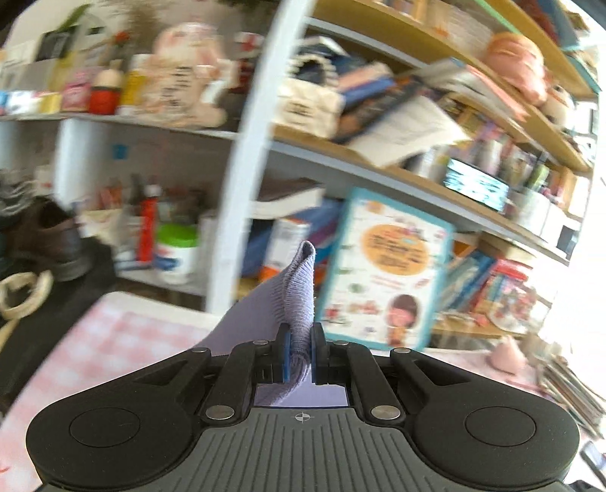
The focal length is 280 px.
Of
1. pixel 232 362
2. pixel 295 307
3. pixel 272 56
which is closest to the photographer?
pixel 232 362

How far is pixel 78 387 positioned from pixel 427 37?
30.30 inches

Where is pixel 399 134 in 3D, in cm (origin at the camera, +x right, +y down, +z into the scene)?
(15.1, -20.0, 39.9)

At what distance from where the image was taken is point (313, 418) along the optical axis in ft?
0.192

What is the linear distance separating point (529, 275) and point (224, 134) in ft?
3.002

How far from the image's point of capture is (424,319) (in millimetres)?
529

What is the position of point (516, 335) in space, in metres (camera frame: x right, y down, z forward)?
(0.645, 0.227, 0.661)

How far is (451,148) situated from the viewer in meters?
0.514

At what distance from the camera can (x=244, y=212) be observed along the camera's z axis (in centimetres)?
42.5

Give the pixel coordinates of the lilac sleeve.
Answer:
[299, 287]

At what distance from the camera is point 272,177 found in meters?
0.673

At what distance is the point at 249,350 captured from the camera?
0.094 meters

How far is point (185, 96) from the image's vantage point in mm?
345

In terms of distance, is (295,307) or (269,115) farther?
(269,115)

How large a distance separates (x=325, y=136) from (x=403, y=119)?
14.3 cm

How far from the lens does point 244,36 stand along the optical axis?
0.421 meters

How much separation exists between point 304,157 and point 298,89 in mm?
160

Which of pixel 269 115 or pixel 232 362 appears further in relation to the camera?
pixel 269 115
